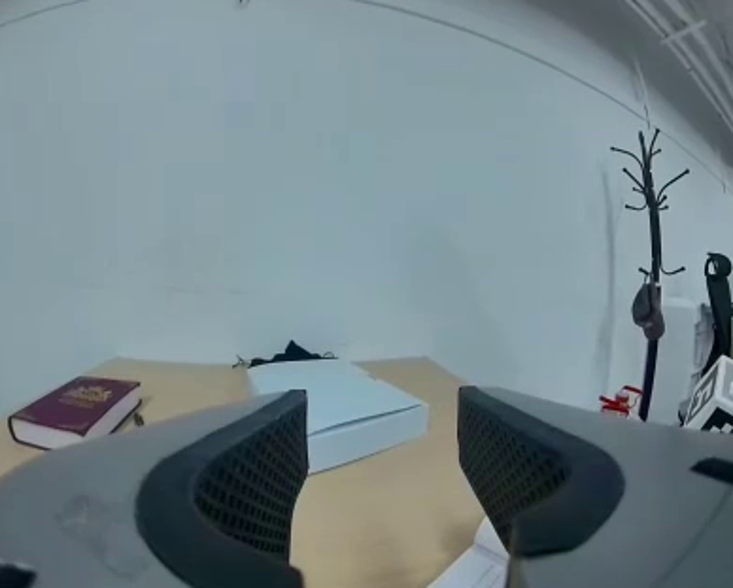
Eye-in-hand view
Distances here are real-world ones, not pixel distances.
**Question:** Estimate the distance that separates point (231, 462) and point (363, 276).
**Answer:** approx. 81.5 cm

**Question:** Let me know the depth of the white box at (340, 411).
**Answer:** approx. 42.5 cm

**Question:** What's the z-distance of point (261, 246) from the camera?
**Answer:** approx. 79.3 cm

